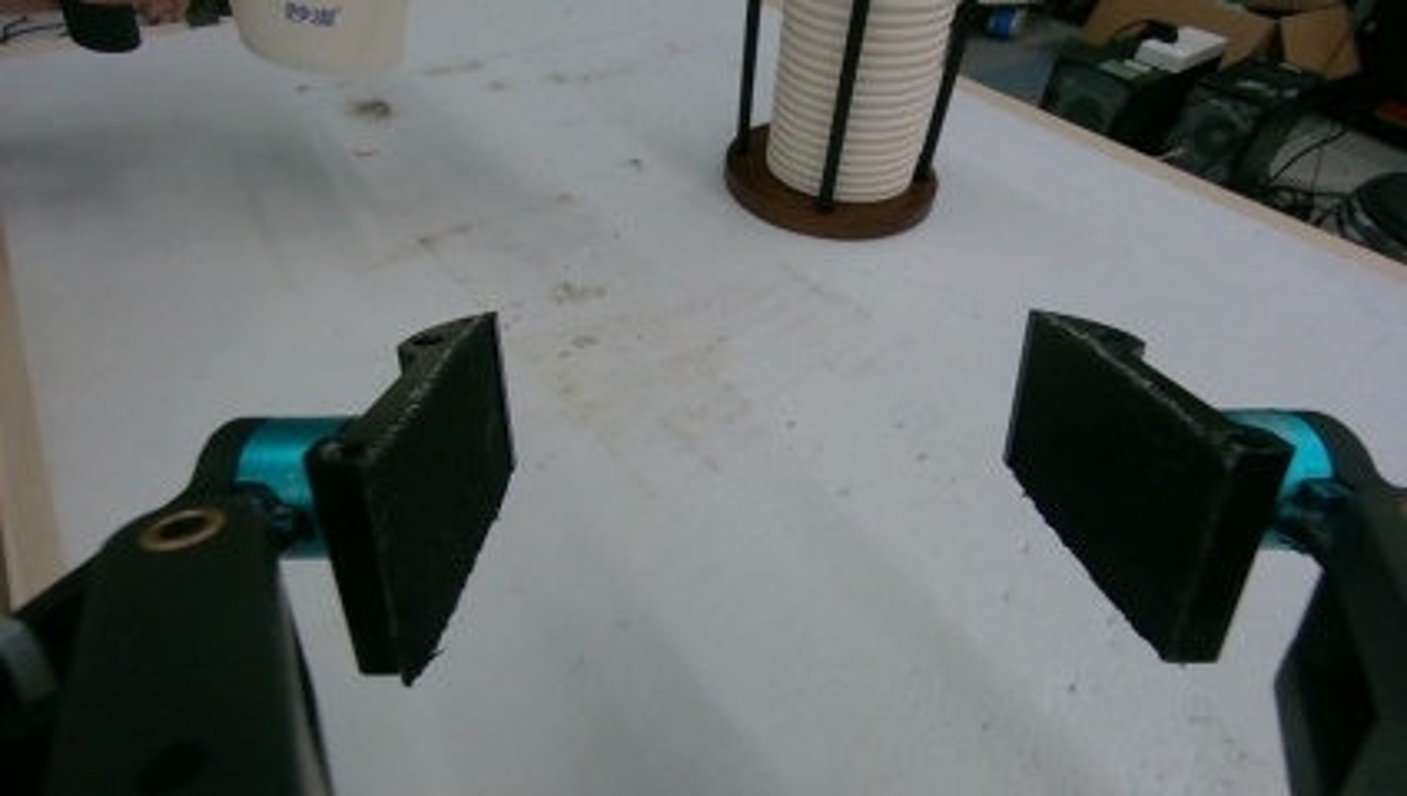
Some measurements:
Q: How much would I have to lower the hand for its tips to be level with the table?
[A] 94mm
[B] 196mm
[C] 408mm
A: A
